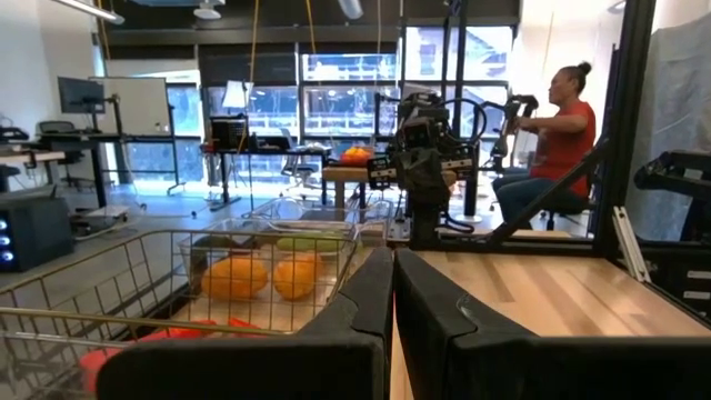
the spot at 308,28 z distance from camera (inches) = 178.3
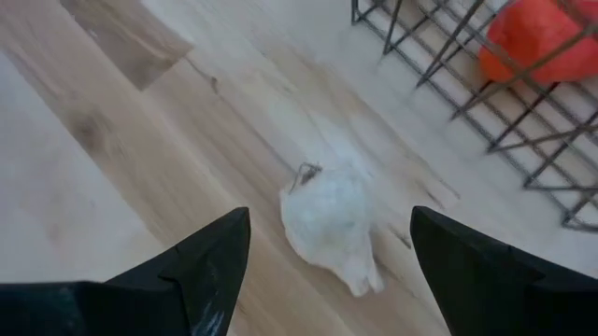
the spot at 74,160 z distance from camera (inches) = 6.7
